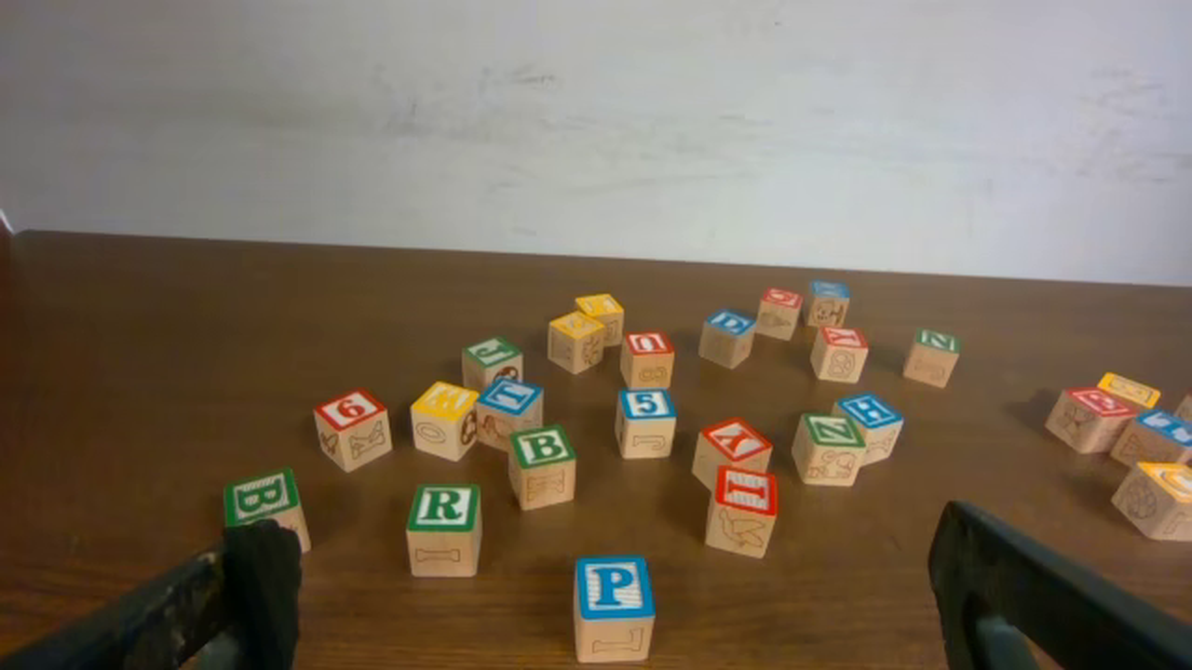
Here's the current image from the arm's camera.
> quick one: in the image, would the wooden block @ 444,510 go down or up to get to the yellow block @ 449,401?
1. up
2. down
1.
> In terms of width, is the wooden block @ 444,510 smaller than 2 cm?
1. Yes
2. No
2.
